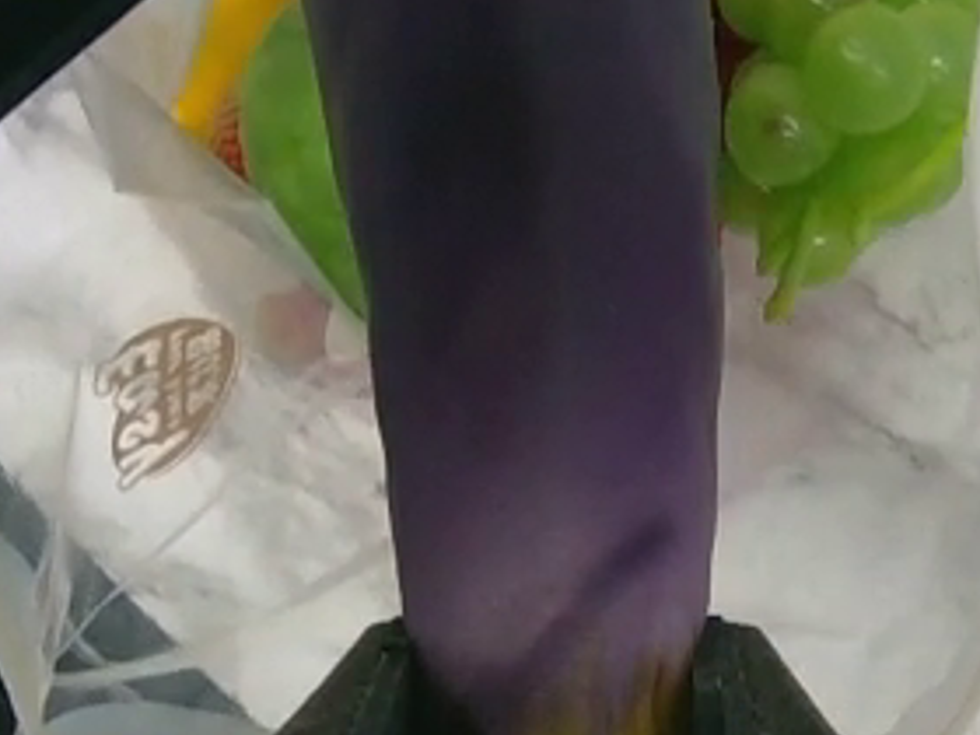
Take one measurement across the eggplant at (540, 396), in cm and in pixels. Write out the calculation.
Actual size ≈ 3.4 cm
Endpoints: (378, 419), (718, 372)
Size in the image = sqrt((718 - 378)^2 + (419 - 372)^2) = 343 px
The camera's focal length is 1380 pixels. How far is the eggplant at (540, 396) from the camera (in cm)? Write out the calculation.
Depth = focal length * actual size / size in the image = 1380 * 3.4 / 343 = 13.7 cm
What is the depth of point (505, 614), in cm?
12.7
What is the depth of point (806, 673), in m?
0.328
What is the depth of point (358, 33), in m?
0.137
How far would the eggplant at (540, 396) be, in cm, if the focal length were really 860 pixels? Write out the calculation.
Depth = focal length * actual size / size in the image = 860 * 3.4 / 343 = 8.5 cm
